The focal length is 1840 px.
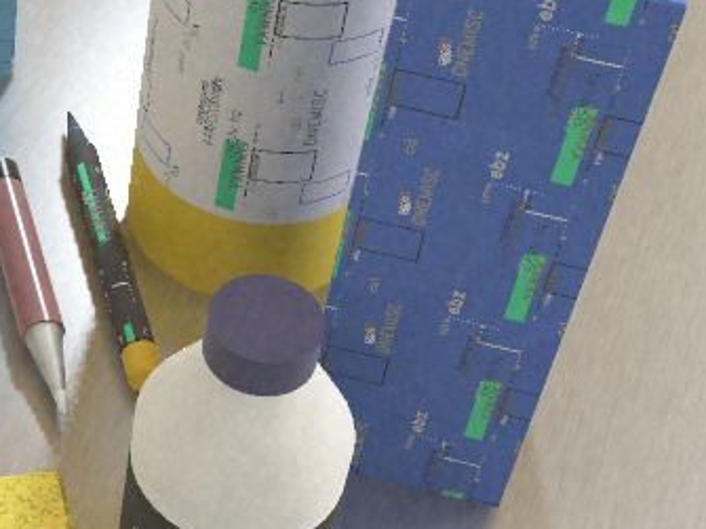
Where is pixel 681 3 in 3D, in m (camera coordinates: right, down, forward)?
(0.081, -0.065, 0.466)

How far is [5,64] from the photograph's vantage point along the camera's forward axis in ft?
2.346

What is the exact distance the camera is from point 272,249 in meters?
0.643

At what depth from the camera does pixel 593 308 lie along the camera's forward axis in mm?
688

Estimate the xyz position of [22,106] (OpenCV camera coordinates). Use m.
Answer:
(-0.129, -0.062, 0.711)

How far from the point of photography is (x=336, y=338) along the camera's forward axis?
571mm

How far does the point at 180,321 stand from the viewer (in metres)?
0.649

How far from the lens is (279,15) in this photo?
0.566 m

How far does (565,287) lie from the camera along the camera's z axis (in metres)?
0.540

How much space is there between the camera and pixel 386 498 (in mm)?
612

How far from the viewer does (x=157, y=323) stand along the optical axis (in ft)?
2.120
